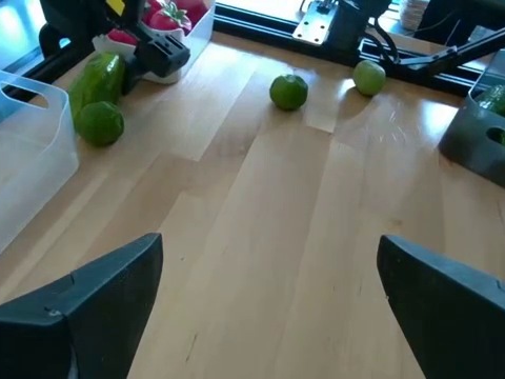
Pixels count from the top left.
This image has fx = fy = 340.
In a horizontally flipped copy of this photo, which side would the green fruit at pixel (289,88) be on compared with the cucumber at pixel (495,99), right or left? Right
If you flipped this picture across its horizontal axis, on which side of the green fruit at pixel (289,88) would the cucumber be: left or right? Right
